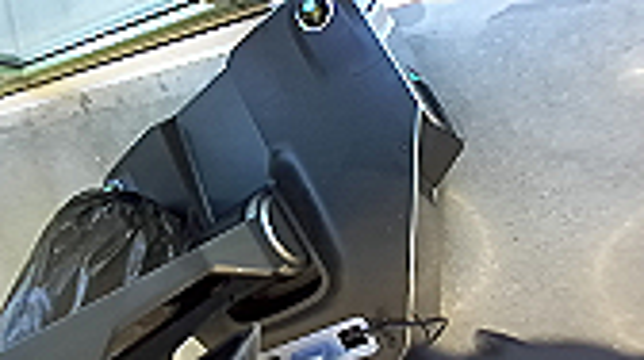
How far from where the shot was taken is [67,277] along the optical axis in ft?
1.44

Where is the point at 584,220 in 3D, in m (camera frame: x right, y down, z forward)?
(0.501, 0.076, 0.659)

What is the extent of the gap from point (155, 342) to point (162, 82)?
929 mm

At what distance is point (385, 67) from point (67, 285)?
0.50 metres

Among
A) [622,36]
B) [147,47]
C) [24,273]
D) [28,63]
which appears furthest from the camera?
[28,63]

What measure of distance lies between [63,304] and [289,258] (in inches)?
11.09

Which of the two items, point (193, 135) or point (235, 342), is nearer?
point (235, 342)

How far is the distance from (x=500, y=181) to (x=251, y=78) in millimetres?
523

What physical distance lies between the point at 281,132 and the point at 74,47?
1.01 meters

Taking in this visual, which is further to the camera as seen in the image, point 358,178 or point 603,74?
point 603,74

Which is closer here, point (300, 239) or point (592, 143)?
point (300, 239)

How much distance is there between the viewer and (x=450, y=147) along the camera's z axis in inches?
19.59

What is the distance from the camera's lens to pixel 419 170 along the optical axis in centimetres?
45.5

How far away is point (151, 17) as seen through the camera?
3.117ft

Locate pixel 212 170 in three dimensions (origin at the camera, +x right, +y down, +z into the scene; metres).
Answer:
(-0.210, -0.019, 0.672)

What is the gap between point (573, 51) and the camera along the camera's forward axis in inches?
24.61

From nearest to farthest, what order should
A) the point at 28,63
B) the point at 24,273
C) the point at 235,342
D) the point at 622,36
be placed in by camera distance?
the point at 235,342, the point at 24,273, the point at 622,36, the point at 28,63

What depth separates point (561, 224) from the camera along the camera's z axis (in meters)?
0.67

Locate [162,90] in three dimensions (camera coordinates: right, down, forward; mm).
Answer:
(-483, -277, 1060)

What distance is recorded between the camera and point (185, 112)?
2.345 ft

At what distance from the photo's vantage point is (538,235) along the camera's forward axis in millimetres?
690

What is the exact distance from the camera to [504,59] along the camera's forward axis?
664 millimetres

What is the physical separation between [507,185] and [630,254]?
242 mm
